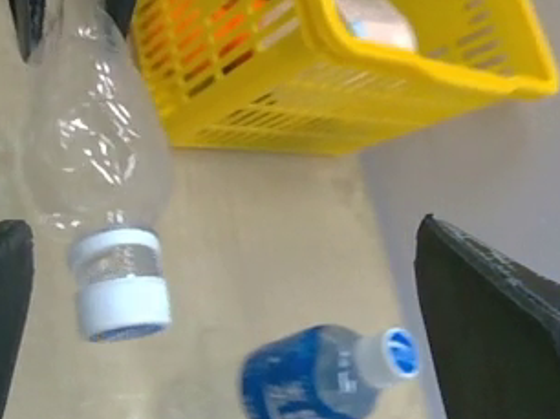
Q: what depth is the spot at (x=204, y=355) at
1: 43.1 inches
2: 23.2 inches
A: 2
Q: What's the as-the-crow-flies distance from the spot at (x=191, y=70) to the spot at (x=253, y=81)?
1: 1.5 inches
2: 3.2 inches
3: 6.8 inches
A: 2
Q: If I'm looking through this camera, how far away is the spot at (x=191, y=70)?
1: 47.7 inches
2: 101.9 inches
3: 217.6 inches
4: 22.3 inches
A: 4
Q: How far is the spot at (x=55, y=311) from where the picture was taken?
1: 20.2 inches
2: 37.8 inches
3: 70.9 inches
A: 1
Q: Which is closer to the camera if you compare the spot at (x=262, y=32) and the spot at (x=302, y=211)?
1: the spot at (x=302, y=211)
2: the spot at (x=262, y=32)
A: 2
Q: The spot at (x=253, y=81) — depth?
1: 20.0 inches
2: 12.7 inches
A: 1
